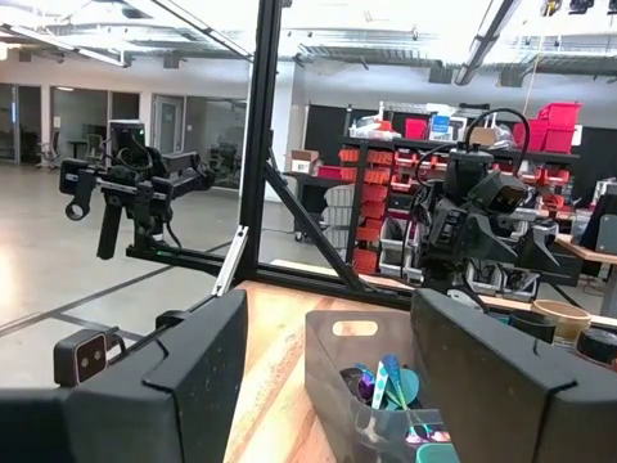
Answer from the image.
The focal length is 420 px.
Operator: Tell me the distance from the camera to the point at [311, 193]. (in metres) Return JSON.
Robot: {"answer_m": 3.6}
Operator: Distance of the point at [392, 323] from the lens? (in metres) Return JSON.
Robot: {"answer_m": 0.5}
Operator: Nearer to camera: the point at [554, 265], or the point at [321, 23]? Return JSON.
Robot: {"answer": "point at [554, 265]"}
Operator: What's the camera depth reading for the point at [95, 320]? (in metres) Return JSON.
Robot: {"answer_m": 2.2}
